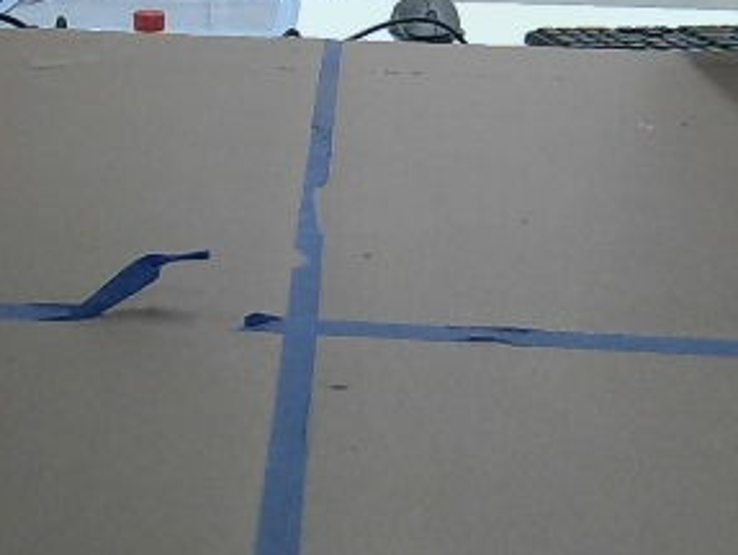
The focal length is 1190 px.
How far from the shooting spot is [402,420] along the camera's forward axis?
0.319 m

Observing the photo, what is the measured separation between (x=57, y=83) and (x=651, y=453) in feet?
1.337

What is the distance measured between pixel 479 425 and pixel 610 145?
272 millimetres

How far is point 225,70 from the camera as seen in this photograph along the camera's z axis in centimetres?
65.6

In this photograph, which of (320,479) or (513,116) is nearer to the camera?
(320,479)

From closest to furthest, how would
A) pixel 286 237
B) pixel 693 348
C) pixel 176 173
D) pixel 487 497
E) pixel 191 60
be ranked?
1. pixel 487 497
2. pixel 693 348
3. pixel 286 237
4. pixel 176 173
5. pixel 191 60

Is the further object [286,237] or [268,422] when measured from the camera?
[286,237]

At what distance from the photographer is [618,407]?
0.335 meters

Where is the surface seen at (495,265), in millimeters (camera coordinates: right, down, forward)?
(43, -4, 420)

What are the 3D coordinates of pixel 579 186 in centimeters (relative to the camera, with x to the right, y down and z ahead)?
(8.6, -3.8, 50.3)

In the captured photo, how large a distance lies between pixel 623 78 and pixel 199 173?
0.942 ft

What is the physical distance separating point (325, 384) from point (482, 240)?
12.8 centimetres

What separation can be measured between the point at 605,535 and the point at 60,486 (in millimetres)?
127

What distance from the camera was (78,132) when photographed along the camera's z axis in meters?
0.538

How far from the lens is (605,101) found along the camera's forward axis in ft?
2.065

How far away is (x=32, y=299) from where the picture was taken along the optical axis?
1.222 feet

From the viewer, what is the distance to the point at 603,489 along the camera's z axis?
0.972ft

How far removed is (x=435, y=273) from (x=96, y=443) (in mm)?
153

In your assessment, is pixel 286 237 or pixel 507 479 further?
pixel 286 237

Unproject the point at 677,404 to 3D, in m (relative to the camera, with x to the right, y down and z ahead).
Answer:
(0.084, 0.035, 0.337)

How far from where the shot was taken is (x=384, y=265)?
41.4 centimetres

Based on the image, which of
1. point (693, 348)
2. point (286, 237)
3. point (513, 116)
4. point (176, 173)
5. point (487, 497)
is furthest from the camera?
point (513, 116)

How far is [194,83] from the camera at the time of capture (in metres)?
0.624
